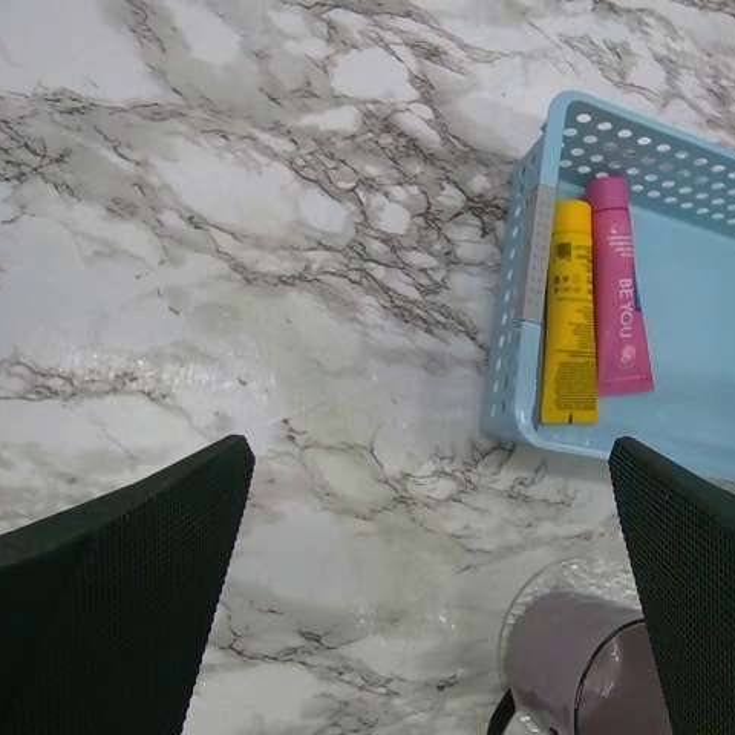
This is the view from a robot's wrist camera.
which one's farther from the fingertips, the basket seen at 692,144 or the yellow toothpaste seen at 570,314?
the basket
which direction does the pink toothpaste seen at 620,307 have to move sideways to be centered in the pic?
left
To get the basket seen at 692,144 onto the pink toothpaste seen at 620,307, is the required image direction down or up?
down
